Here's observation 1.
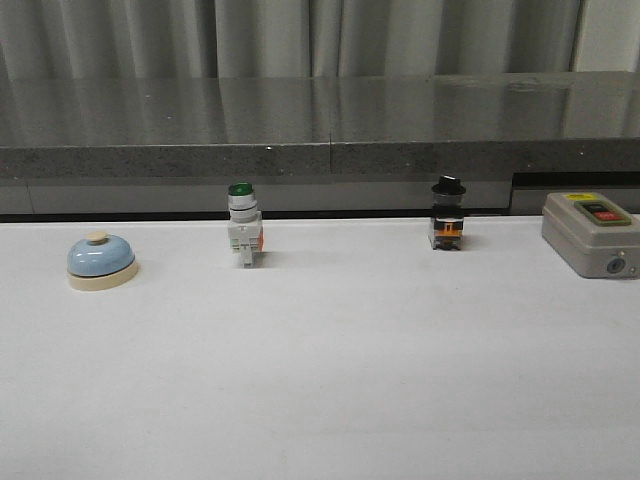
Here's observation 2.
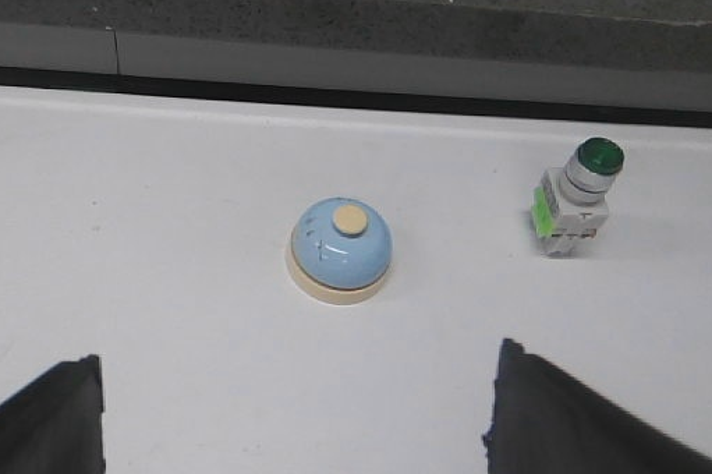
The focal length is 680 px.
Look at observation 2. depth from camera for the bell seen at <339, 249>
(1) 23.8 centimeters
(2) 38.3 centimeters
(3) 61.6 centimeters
(2) 38.3 centimeters
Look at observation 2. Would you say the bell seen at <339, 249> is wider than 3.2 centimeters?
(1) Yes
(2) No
(1) Yes
